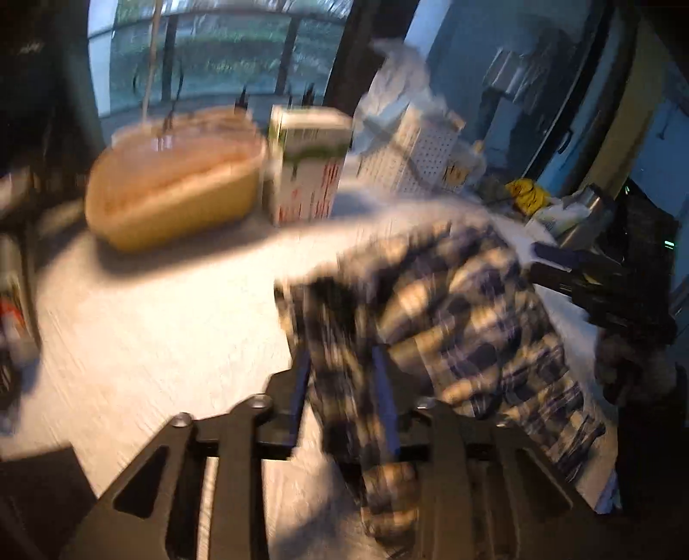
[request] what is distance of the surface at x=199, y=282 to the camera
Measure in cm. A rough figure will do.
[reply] 18 cm
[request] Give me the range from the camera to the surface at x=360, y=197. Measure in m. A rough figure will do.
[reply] 0.32 m
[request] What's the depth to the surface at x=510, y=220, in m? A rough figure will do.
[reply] 0.42 m
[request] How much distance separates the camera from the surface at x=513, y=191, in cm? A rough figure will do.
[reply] 40 cm
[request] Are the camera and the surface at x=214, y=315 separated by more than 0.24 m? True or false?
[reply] false
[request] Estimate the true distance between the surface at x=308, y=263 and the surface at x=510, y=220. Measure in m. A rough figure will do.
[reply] 0.41 m
